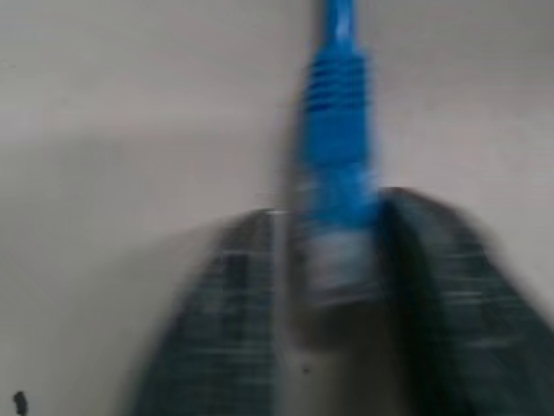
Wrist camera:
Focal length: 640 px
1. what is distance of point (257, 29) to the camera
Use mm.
118 mm.
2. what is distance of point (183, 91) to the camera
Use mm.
116 mm.
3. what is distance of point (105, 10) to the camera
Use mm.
124 mm.
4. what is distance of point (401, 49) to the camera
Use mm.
114 mm.
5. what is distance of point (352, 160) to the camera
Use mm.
98 mm.
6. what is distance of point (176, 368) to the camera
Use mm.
68 mm.
